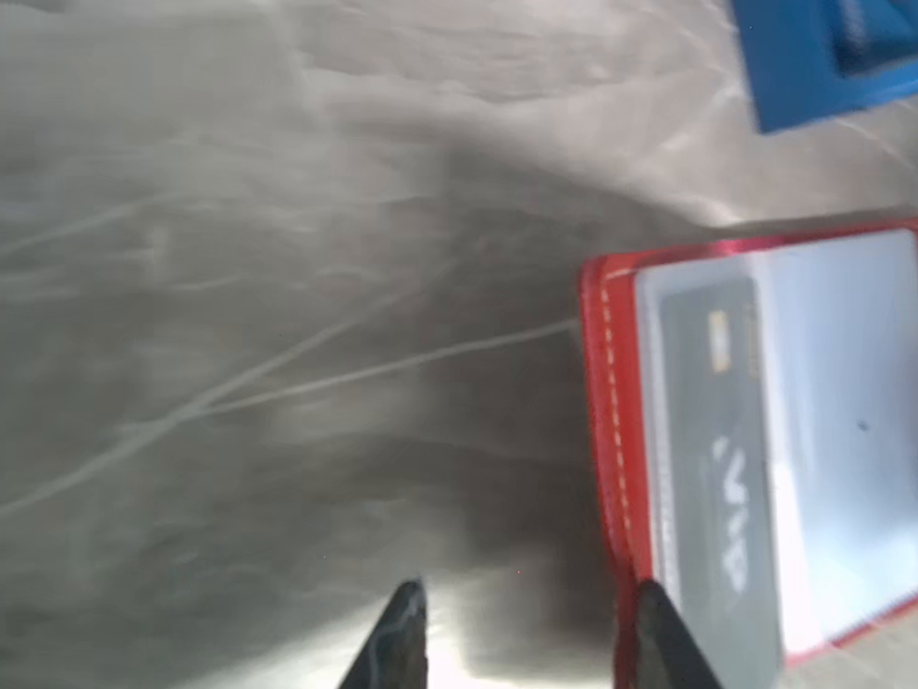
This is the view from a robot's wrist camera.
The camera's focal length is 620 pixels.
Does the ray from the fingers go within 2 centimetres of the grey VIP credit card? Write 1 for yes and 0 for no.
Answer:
0
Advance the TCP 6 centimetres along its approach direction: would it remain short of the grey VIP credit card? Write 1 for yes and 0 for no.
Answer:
0
